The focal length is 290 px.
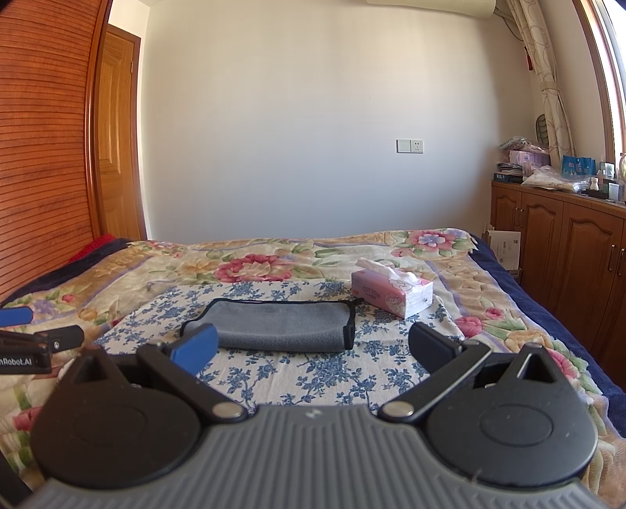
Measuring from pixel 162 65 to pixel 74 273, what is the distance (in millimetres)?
1829

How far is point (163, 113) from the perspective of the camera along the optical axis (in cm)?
177.9

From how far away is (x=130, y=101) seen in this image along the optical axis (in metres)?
1.653

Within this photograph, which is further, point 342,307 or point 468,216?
point 468,216

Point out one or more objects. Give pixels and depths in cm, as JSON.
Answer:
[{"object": "pink tissue pack", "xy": [391, 293], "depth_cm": 54.3}]

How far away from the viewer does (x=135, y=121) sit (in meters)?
1.750

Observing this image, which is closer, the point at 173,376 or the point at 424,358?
the point at 173,376

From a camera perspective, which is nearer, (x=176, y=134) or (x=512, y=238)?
(x=512, y=238)

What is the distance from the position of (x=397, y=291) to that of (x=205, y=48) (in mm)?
2153

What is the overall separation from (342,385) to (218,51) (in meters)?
2.198

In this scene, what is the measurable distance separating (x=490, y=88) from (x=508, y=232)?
1.032 meters

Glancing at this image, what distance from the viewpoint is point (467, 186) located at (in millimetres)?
1726

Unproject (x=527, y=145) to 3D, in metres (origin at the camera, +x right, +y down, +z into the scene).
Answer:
(1.285, -0.670, 1.310)

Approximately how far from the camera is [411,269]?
2.753 ft

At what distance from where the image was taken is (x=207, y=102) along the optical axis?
1.741 metres

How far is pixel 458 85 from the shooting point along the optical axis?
1.532 m

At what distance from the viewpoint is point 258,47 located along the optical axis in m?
1.600

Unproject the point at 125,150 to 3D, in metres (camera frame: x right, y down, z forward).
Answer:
(-1.407, -0.782, 1.706)
